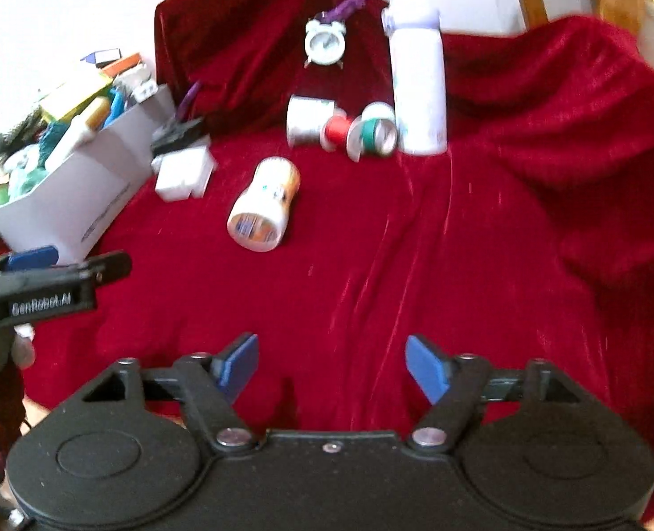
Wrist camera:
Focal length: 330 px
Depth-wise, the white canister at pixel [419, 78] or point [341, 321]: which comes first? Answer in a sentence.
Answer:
Of the white canister at pixel [419, 78] and point [341, 321], the shallower in depth is point [341, 321].
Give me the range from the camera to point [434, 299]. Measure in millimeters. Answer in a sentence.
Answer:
The camera sees point [434, 299] at a depth of 243 millimeters.
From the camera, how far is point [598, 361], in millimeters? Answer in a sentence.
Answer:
From the lens, point [598, 361] is about 184 millimeters away.
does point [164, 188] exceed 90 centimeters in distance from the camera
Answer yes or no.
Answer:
no
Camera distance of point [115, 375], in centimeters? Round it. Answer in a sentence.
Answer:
Point [115, 375] is at a depth of 7 centimeters.
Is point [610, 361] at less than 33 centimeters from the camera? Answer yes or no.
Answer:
yes
